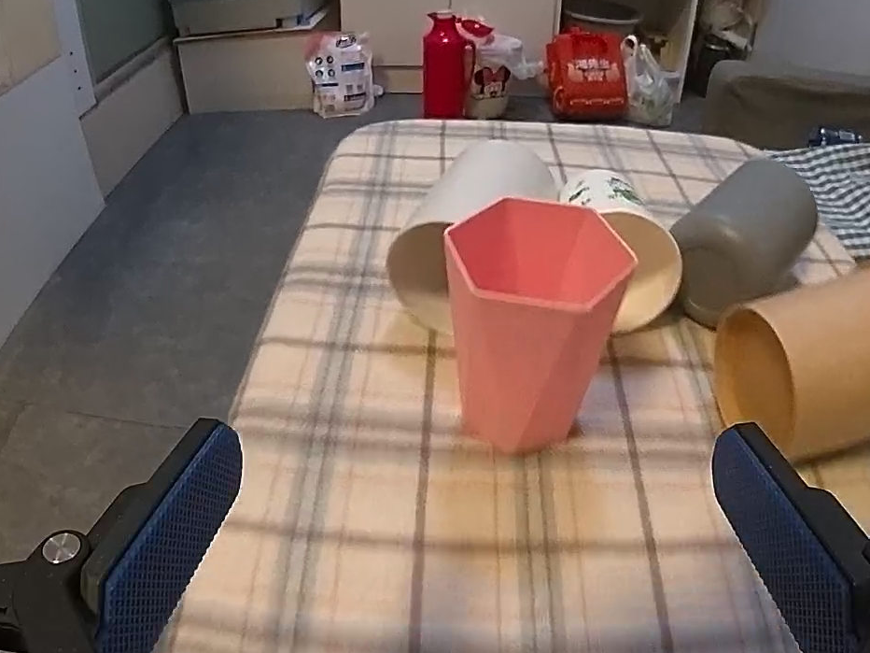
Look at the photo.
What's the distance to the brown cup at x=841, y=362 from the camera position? 19.4 cm
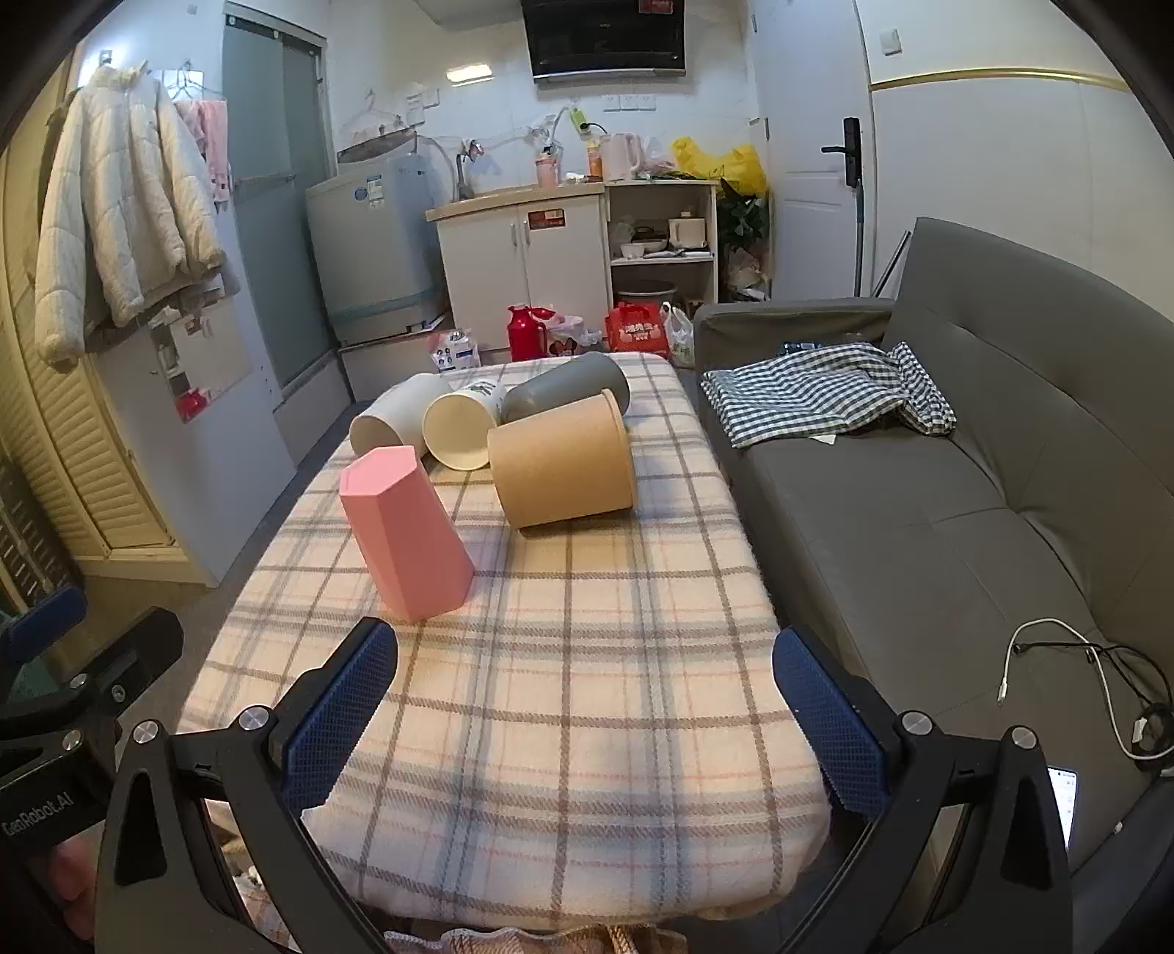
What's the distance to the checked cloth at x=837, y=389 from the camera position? 79.5 cm
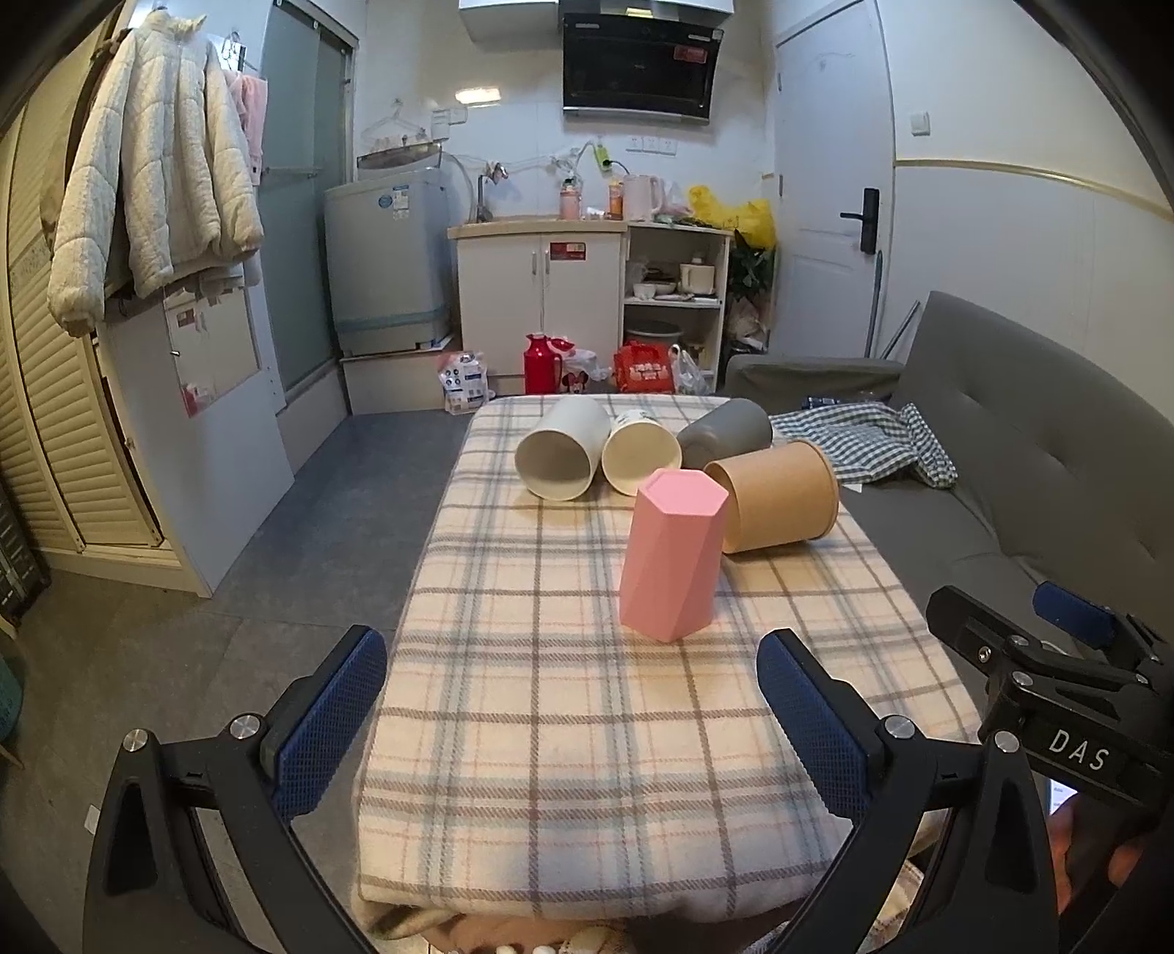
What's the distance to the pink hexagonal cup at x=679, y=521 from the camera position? 23.6 cm
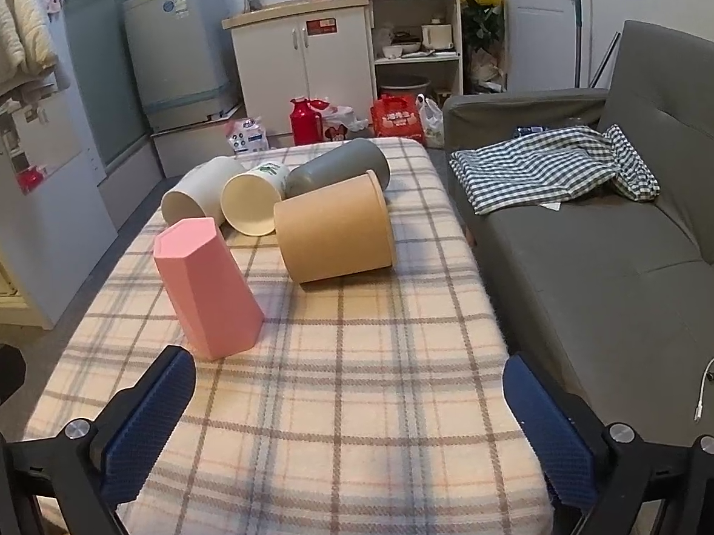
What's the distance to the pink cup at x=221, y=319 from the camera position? 25.4 cm
